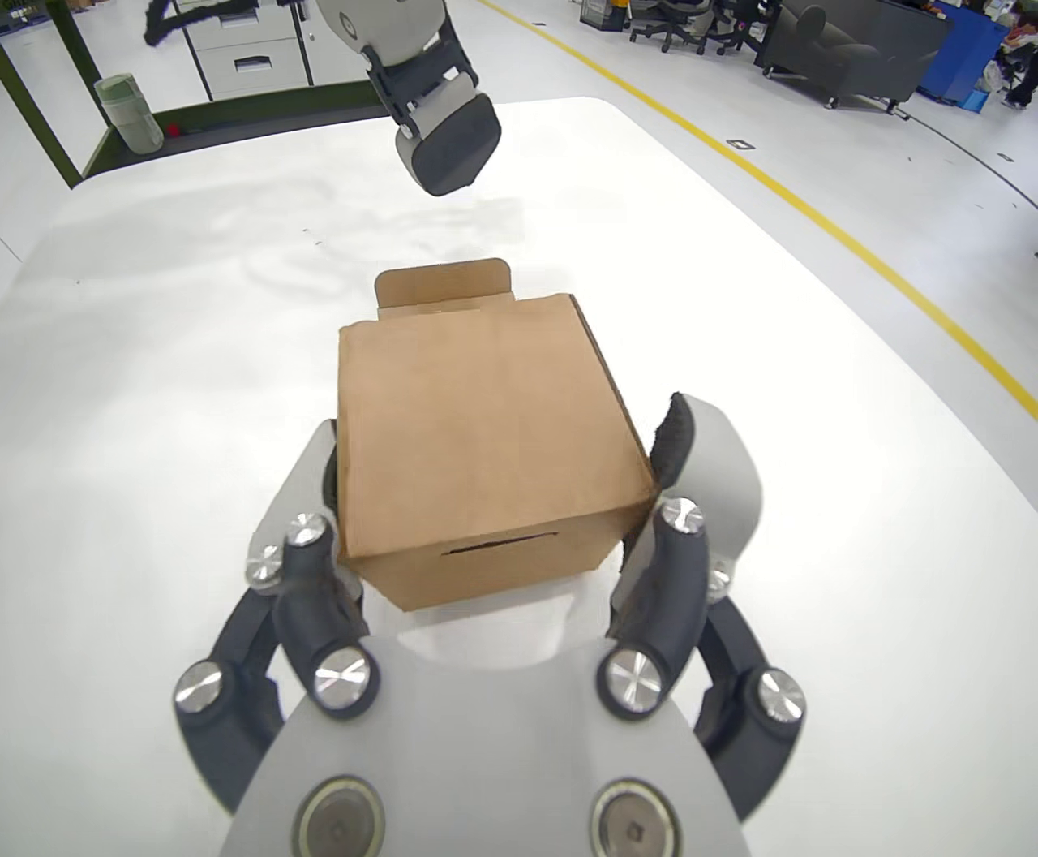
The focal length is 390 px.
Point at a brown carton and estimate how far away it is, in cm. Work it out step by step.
Pixel: (491, 456)
Endpoints: (339, 453), (618, 394)
Span in the image = sqrt((618 - 339)^2 + (453 - 394)^2) = 285 px
Physical span: about 7.8 cm
Depth = focal length * physical span / span in the image = 390 * 7.8 / 285 = 10.7 cm
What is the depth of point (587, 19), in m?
3.738
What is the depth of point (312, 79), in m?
1.313
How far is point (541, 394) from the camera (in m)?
0.112
